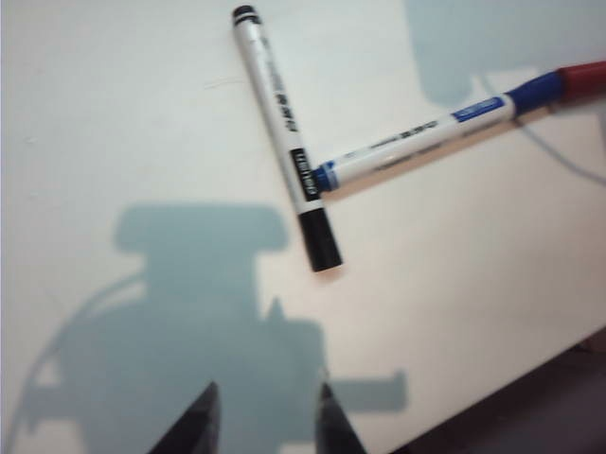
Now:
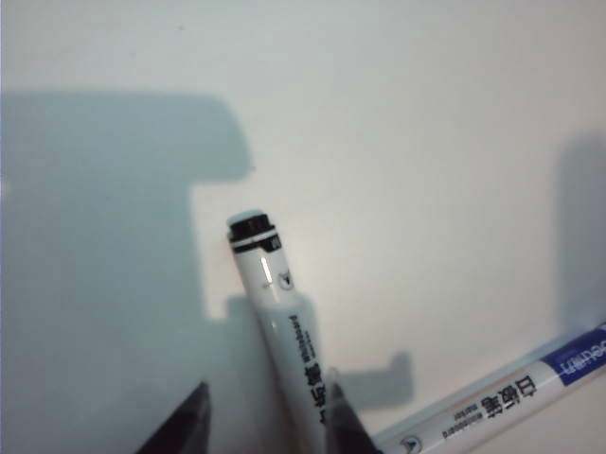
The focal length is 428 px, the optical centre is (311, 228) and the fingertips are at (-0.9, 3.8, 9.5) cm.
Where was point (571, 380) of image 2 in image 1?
[464, 119]
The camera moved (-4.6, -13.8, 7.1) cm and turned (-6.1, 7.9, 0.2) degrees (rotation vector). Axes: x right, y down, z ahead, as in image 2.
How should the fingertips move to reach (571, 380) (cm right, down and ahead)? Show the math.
Match in image 1: (464, 119)
Lens distortion: small
Corrected for the turn = (464, 119) rotated by (6.1, -7.9, -0.2) degrees = (404, 74)
Shift in y = 74 − 380 = -306 px
Pixels from centre = 74 − 228 = -154 px
Depth = (focal length × move down − pixels from centre × move ahead) / shift = (428 × (-13.8) − (-154) × 7.1) / (-306) = (-5906.4 − (-1093.4)) / (-306) = -4813 / (-306) = 15.7 cm
Right of the camera = (x − centre x) × depth / focal length = (571 − 311) × 15.7 / 428 = 9.5 cm
Down from the camera = (y − centre y) × depth / focal length = (380 − 228) × 15.7 / 428 = 5.6 cm
From the fingertips = (right, down, depth) − fingertips = (9.5, 5.6, 15.7) − (-0.9, 3.8, 9.5) = (10.4, 1.8, 6.2) cm
Between the fingers? no
